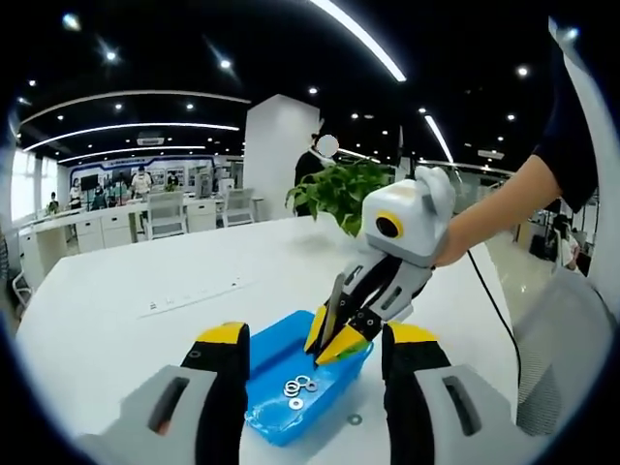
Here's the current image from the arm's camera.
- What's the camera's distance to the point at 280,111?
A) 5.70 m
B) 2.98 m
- B
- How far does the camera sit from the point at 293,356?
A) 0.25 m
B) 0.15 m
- A
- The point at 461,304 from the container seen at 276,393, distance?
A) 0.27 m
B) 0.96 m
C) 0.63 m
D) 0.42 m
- D
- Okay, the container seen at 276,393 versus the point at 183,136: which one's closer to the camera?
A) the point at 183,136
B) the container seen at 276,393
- B
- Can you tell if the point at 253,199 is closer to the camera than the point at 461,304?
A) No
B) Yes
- A
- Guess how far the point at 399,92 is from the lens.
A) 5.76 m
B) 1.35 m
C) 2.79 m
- C
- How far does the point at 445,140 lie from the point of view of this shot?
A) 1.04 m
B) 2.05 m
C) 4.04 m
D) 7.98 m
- C
